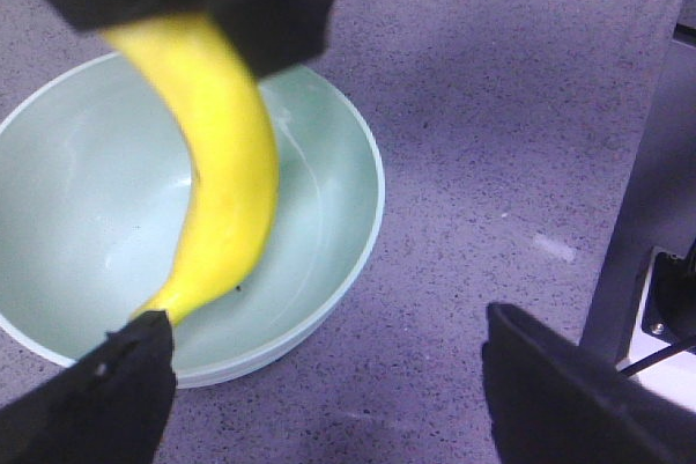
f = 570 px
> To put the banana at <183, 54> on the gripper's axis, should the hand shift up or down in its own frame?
Move up.
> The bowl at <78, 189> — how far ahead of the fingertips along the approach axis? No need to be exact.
Close to 8 inches.
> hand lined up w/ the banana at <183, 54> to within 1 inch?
No
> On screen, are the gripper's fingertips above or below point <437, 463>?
In the photo, the gripper's fingertips are above point <437, 463>.
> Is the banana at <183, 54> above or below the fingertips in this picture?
In the picture, the banana at <183, 54> is above the fingertips.
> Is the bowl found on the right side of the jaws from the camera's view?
No
